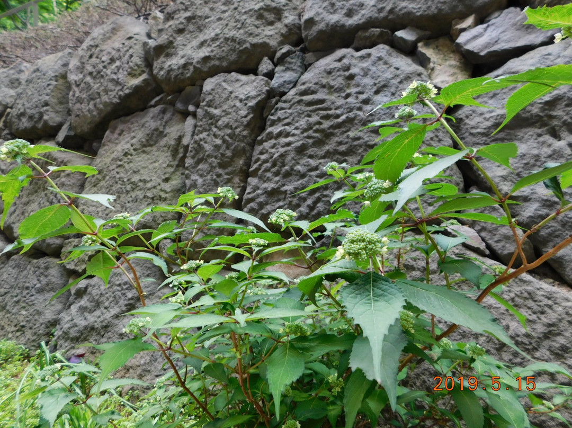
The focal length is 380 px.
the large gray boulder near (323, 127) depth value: 110 centimetres
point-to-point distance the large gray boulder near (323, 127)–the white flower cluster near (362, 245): 75 centimetres
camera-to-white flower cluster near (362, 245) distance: 40 centimetres
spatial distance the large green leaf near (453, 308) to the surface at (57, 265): 168 centimetres
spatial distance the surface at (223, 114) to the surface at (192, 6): 56 centimetres
